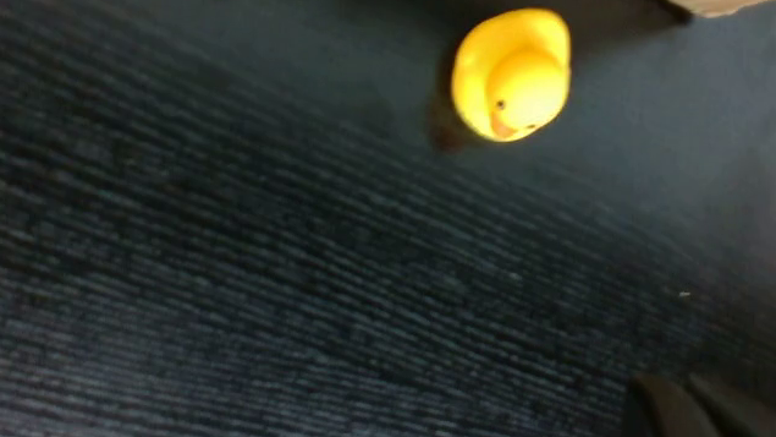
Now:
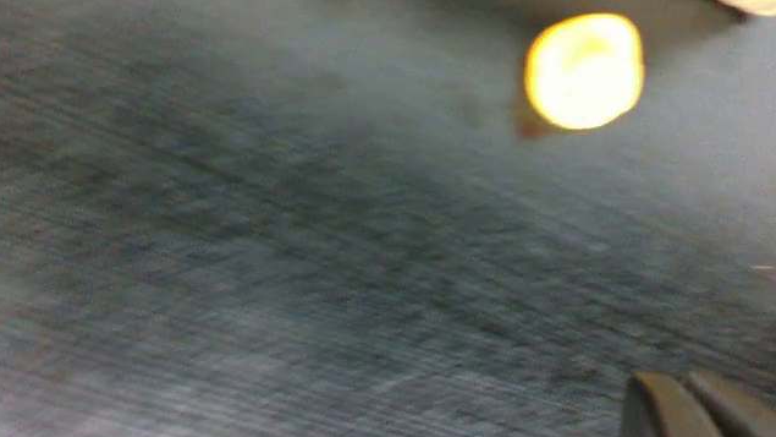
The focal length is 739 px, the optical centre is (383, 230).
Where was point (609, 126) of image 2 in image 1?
[535, 138]
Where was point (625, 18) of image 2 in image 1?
[557, 15]
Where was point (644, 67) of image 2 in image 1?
[572, 72]
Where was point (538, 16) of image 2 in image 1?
[463, 9]
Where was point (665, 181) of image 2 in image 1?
[590, 203]
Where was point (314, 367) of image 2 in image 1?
[181, 428]
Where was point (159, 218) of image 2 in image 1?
out of view
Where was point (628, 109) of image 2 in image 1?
[555, 118]
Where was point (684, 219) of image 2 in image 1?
[608, 245]
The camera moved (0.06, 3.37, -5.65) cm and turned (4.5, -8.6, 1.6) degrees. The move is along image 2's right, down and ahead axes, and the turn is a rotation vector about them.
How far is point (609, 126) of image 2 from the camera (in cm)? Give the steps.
Match in image 1: (535, 138)
Lens distortion: small
Without the rotation = (535, 138) rotated by (-4.5, 8.6, -1.6) degrees = (652, 188)
Parallax in y = 188 - 126 = 62 px
Pixels from centre = 188 - 230 = -42 px
Depth = (focal length * move down - pixels from centre * move ahead) / parallax = (739 * 3.37 - (-42) * (-5.65)) / 62 = (2490.43 - 237.3) / 62 = 2253.13 / 62 = 36.3 cm
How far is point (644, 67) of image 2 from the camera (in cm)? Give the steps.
Match in image 1: (572, 72)
Lens distortion: small
Without the rotation = (572, 72) rotated by (-4.5, 8.6, -1.6) degrees = (688, 118)
Parallax in y = 118 - 67 = 51 px
Pixels from centre = 118 - 230 = -112 px
Depth = (focal length * move down - pixels from centre * move ahead) / parallax = (739 * 3.37 - (-112) * (-5.65)) / 51 = (2490.43 - 632.8) / 51 = 1857.63 / 51 = 36.4 cm
